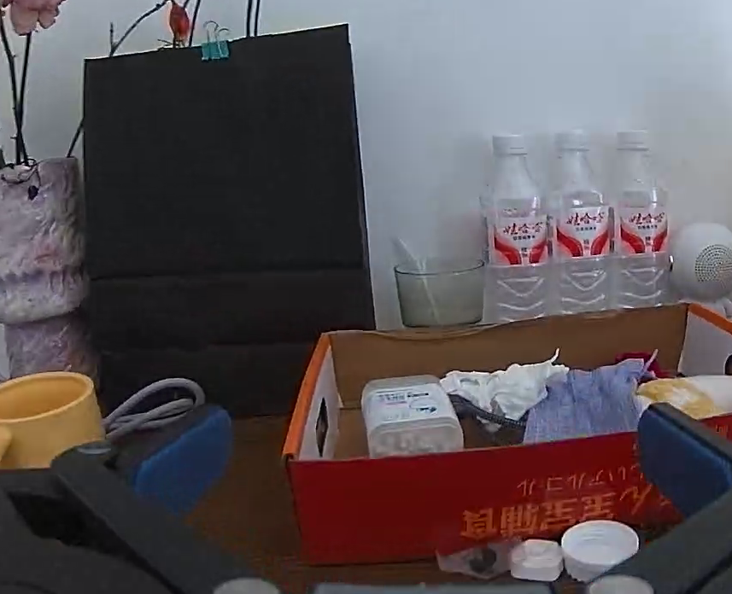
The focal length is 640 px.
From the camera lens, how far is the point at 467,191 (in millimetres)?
634

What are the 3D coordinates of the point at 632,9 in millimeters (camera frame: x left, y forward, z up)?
(-276, 580, 302)

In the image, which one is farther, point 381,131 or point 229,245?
point 381,131

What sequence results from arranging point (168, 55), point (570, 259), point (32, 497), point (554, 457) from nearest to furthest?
point (32, 497)
point (554, 457)
point (168, 55)
point (570, 259)

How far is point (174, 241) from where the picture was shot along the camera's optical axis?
0.542 m

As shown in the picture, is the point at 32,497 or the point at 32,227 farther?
the point at 32,227

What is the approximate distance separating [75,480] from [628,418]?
0.362 m

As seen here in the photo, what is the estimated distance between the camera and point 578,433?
0.411 metres

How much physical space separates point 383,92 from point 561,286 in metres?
0.260

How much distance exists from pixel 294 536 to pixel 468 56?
47.3 cm

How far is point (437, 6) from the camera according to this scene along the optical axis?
23.26 inches

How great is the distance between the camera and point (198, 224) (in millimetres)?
538

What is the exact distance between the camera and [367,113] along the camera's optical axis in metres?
0.619

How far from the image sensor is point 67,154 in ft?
1.953

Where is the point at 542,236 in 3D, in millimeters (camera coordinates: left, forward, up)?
(-166, 585, 56)

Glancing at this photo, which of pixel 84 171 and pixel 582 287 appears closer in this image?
pixel 84 171

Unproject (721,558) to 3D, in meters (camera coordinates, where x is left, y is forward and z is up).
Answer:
(-0.041, 0.062, -0.032)

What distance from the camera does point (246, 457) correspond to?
480 millimetres

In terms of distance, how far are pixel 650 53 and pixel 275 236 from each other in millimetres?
430

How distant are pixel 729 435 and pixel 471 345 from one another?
0.838ft

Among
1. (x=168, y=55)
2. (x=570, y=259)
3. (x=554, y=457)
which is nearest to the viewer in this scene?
(x=554, y=457)

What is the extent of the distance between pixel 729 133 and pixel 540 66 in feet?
0.755

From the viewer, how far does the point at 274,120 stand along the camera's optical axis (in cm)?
51.6
